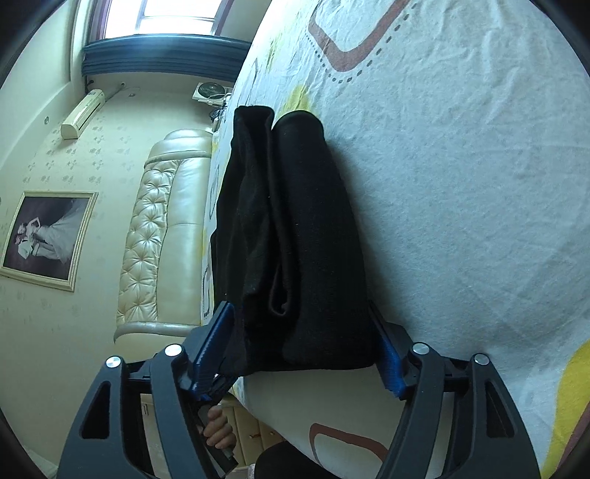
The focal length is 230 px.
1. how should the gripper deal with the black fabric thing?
grip it firmly across the folds and lift it slowly so it doesn't come undone.
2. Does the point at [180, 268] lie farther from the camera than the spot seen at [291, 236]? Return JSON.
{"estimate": true}
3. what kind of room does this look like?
a bedroom
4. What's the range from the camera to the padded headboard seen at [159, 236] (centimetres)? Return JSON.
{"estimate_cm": 122.3}
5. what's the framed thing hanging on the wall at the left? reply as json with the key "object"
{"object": "framed photo"}
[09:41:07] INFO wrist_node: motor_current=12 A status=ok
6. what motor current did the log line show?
12 A
